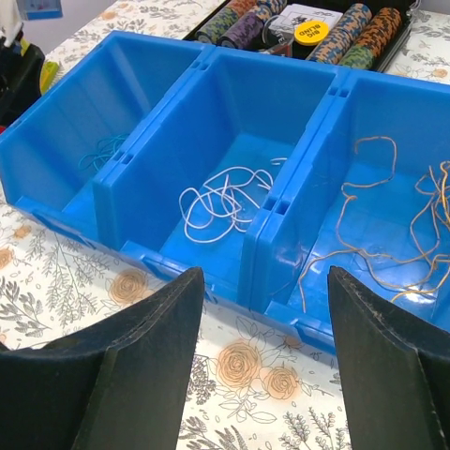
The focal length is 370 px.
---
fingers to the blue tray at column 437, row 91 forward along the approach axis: 0.216 m.
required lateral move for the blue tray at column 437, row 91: Right.
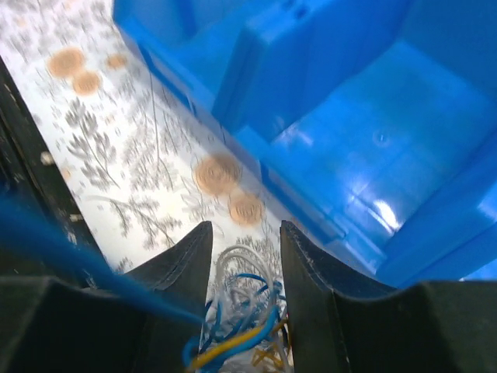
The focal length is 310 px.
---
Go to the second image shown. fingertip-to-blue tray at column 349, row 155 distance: 0.153 m.
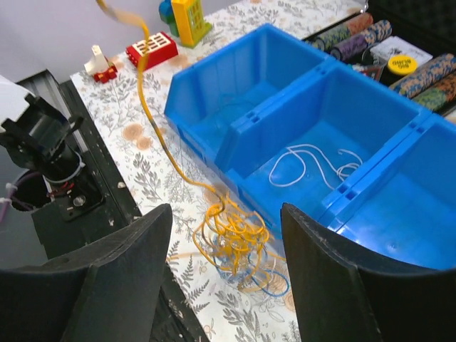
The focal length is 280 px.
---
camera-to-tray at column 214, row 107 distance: 0.524 m.
